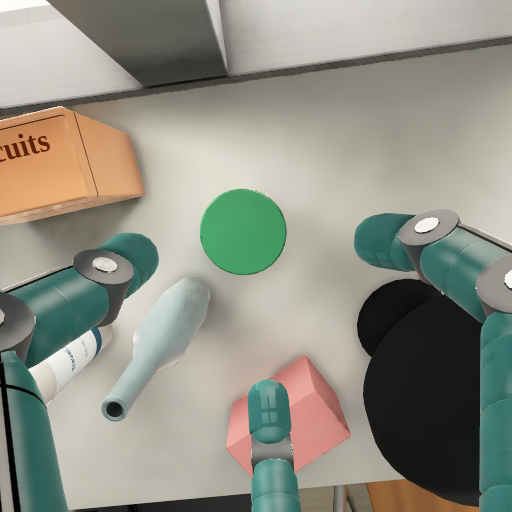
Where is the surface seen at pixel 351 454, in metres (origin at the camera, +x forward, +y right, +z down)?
(0.335, 0.092, 0.190)

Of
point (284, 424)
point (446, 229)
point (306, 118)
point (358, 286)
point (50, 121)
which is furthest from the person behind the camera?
point (358, 286)

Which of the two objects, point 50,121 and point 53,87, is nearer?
point 50,121

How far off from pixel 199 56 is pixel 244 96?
48 mm

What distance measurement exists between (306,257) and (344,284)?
4.1 cm

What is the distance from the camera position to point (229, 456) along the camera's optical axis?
0.338 m

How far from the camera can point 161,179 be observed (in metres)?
0.290

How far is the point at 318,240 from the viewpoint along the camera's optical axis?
0.976 feet

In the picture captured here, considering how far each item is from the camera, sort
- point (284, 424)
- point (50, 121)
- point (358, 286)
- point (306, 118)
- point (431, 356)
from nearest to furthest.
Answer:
point (284, 424)
point (50, 121)
point (431, 356)
point (306, 118)
point (358, 286)

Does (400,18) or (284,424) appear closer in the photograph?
(284,424)

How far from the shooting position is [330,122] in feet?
0.918

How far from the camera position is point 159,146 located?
285 millimetres

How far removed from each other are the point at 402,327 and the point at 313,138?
163mm

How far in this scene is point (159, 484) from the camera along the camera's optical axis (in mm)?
345

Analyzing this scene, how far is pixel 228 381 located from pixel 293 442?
0.268ft

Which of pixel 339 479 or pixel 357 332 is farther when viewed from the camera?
pixel 339 479

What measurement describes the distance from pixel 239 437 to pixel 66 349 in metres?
0.144

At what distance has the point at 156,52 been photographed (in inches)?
10.26

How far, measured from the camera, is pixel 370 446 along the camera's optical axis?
0.333m

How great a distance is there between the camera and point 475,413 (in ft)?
0.552

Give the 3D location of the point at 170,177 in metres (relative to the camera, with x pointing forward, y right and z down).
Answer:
(0.290, -0.071, -0.065)

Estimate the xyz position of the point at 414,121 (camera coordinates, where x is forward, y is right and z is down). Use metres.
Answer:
(0.278, 0.126, -0.107)
